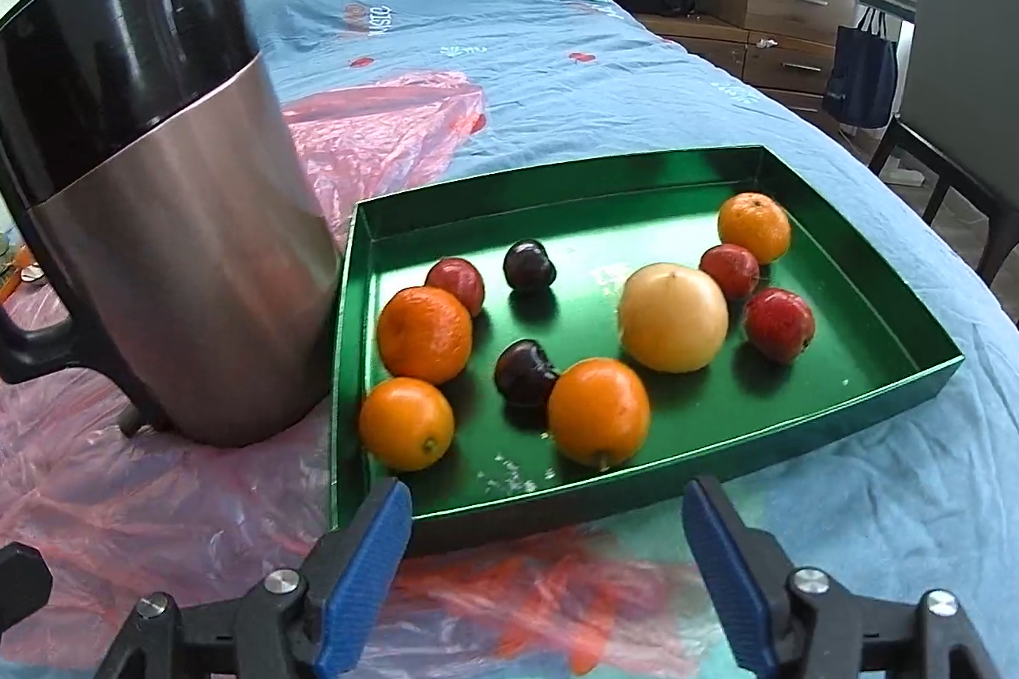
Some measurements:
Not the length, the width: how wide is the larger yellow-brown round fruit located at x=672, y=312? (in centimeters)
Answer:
That'd be about 5 cm.
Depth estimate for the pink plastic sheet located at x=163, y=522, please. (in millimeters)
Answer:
167 mm, roughly.
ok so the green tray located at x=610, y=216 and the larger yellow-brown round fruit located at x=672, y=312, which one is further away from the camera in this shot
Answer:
It would be the green tray.
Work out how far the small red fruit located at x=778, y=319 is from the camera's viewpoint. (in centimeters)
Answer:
It's roughly 21 cm from the lens.
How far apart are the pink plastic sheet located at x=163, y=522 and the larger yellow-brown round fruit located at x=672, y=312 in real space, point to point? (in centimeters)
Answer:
roughly 26 cm
